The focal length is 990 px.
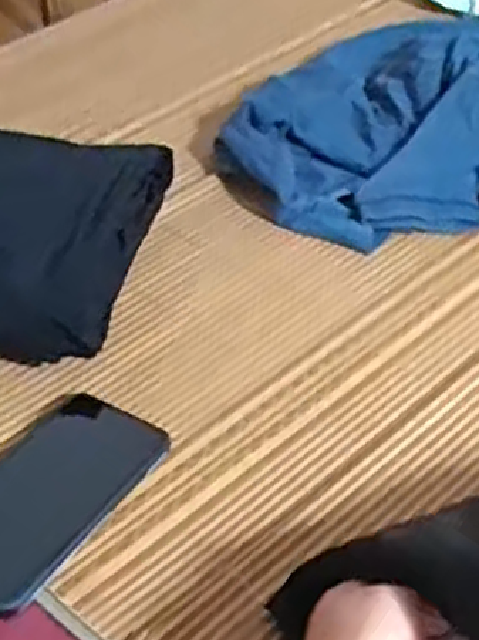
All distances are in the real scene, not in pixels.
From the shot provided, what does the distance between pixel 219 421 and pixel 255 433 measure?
0.024 meters

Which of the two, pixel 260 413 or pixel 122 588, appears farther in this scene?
pixel 260 413

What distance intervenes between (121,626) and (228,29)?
65.1cm

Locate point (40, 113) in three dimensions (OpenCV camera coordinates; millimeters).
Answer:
(-168, -172, 858)

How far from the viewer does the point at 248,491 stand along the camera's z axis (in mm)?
589

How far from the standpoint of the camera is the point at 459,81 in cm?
84.4

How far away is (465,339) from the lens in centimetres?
69.6

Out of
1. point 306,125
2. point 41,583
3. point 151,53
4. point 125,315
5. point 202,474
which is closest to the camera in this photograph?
point 41,583

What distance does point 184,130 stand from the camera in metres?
0.873

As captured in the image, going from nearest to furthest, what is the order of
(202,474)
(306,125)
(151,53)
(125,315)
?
(202,474) < (125,315) < (306,125) < (151,53)

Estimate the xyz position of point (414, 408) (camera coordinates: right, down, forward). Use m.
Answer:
(0.114, 0.059, 0.648)

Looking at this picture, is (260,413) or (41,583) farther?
(260,413)

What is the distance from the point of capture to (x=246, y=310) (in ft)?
2.310

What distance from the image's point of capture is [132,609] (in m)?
0.518

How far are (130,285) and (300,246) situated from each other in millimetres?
137

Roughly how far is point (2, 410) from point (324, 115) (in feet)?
1.268

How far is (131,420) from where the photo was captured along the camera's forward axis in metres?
0.621

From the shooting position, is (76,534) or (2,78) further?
(2,78)

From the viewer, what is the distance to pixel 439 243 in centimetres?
77.1

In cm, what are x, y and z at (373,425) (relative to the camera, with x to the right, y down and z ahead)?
(8.6, 6.8, 63.3)

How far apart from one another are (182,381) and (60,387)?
0.079m

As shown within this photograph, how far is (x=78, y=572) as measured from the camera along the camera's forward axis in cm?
53.1

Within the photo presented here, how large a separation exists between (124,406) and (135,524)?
94 mm
